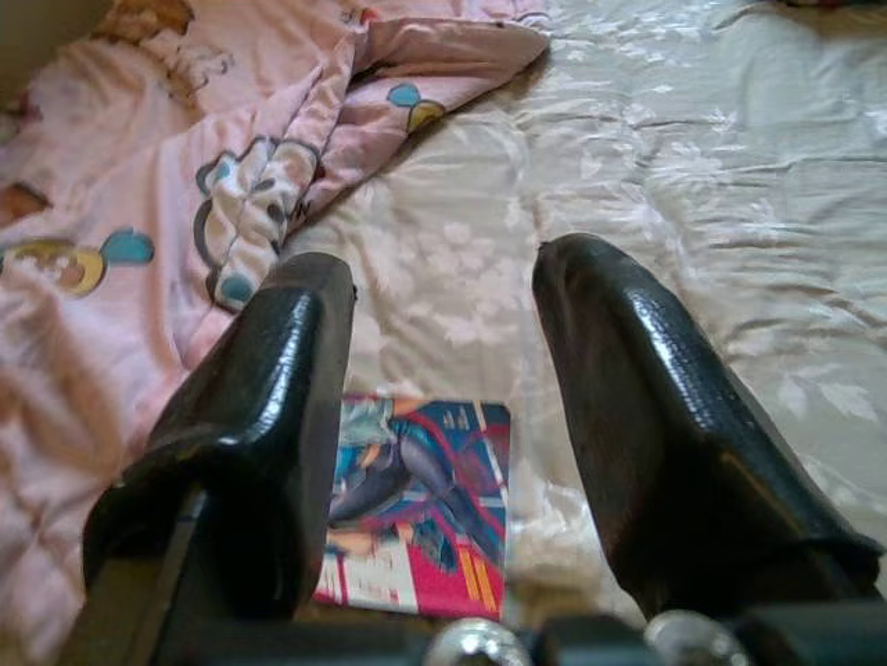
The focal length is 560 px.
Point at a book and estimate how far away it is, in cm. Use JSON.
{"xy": [417, 521], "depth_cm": 36.9}
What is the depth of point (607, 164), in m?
0.617
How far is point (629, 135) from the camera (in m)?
0.650
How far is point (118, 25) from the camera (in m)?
0.803
